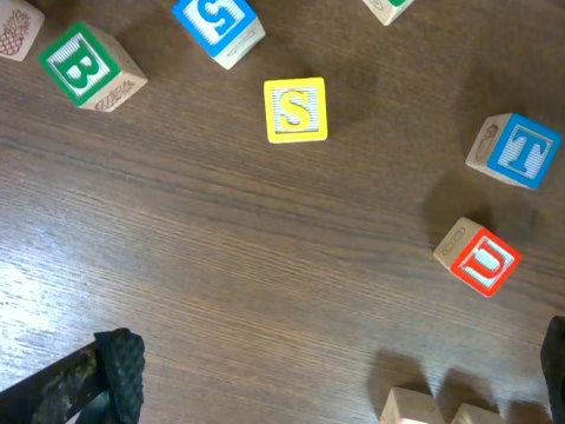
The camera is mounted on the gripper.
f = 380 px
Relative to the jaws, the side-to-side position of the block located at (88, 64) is 11.8 centimeters left.
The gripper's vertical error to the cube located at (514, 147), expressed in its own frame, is 1.6 centimeters up.
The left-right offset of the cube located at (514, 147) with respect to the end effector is 9.5 centimeters right.
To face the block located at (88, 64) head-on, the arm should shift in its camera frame up.
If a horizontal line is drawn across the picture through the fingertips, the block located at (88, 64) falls above it.
